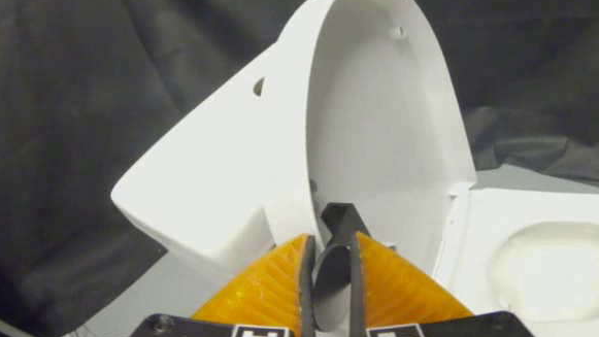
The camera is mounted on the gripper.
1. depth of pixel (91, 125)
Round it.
about 97 centimeters
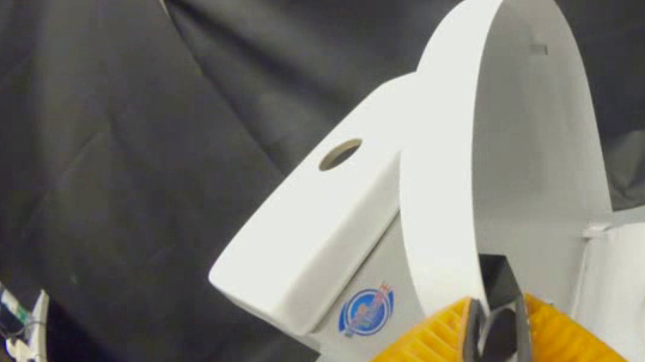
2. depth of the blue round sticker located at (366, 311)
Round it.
about 27 centimeters
